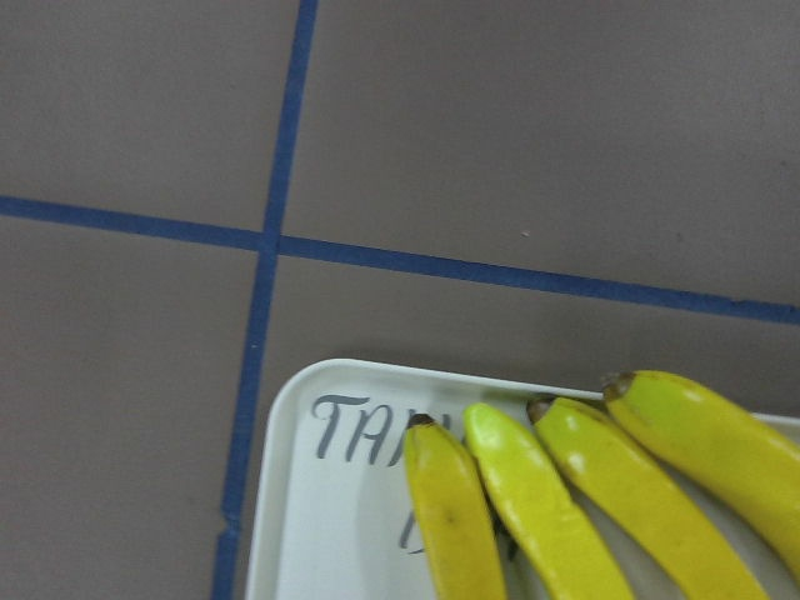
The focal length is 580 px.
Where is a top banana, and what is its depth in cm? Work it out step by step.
Pixel: (709, 438)
Edge pixels: (701, 485), (758, 420)
Size in the image = √((758 − 701)² + (485 − 420)²) = 86 px
True size ≈ 3.6 cm
Distance from the camera = focal length × true size / size in the image = 580 × 3.6 / 86 = 24.3 cm
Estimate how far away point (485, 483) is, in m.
0.251
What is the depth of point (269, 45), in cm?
30.9
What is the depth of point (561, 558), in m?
0.243
